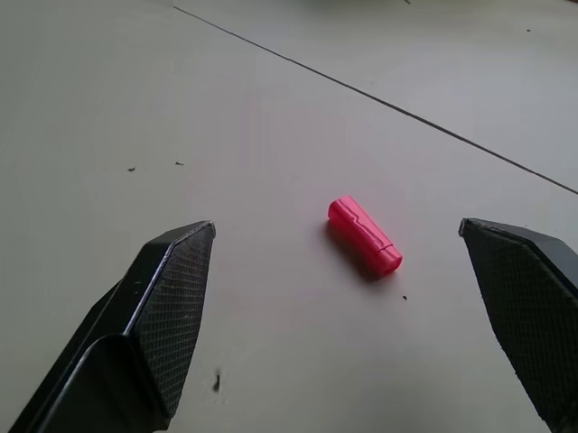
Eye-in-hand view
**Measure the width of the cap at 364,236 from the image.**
Roughly 0.4 in.

